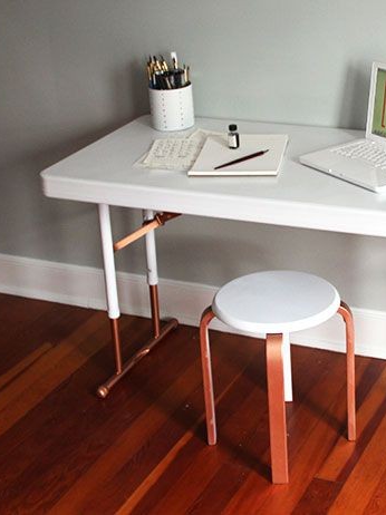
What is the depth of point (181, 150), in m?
2.760
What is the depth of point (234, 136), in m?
2.744
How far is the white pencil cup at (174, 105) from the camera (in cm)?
294.5
